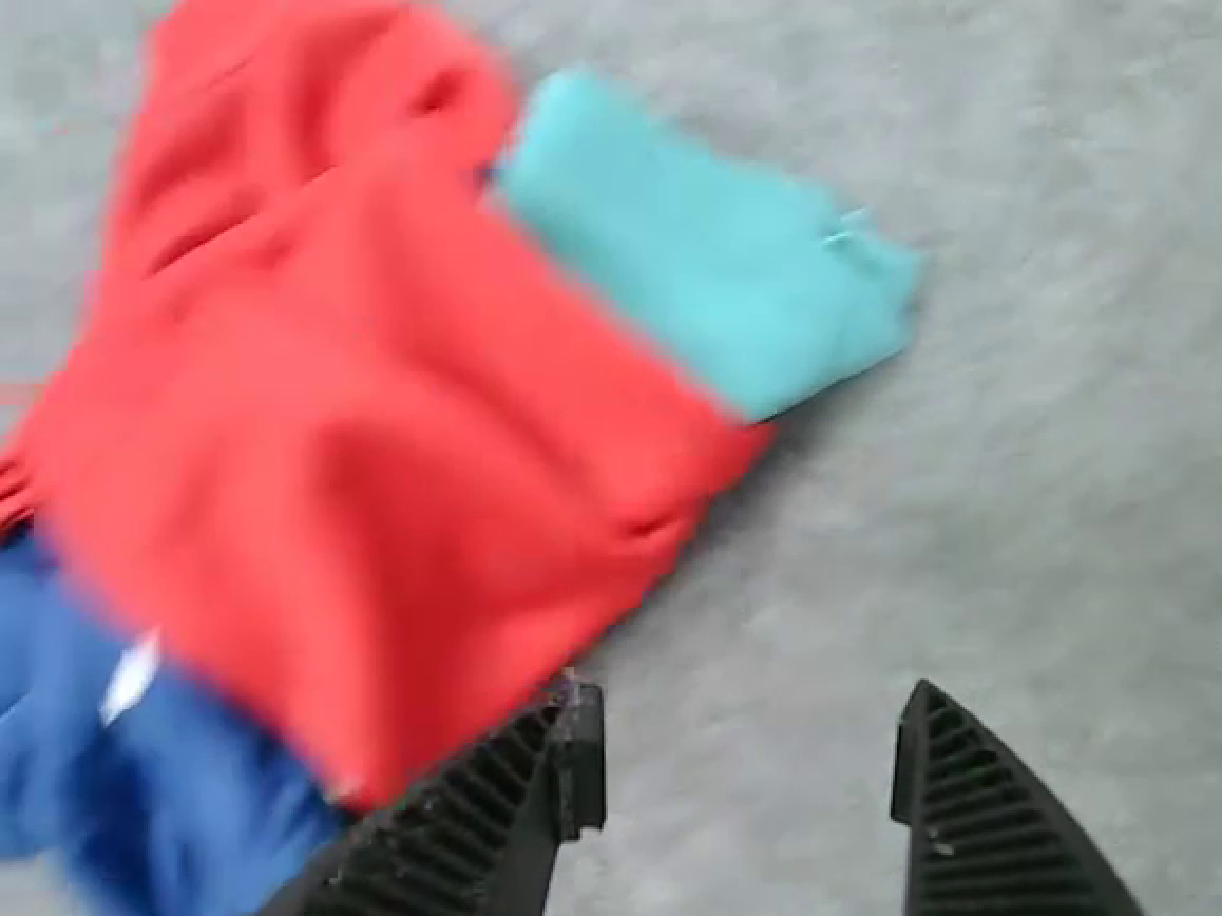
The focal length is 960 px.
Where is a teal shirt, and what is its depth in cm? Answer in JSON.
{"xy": [718, 262], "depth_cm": 23.4}
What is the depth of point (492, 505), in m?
0.223
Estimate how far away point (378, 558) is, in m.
0.217
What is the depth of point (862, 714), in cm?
26.5
